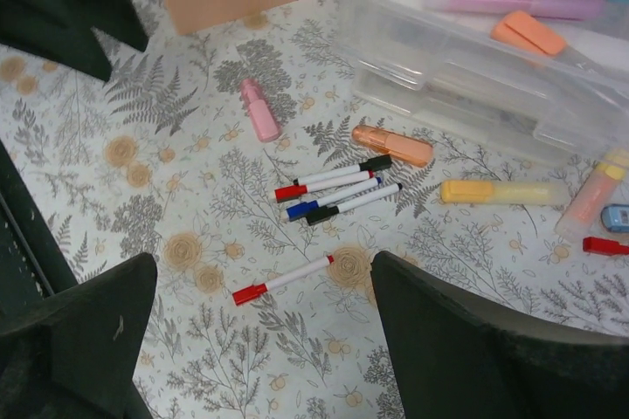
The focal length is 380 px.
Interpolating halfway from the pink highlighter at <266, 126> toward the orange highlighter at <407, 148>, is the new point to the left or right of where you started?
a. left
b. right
b
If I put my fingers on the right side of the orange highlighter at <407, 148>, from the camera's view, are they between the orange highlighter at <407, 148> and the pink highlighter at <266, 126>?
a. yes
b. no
b
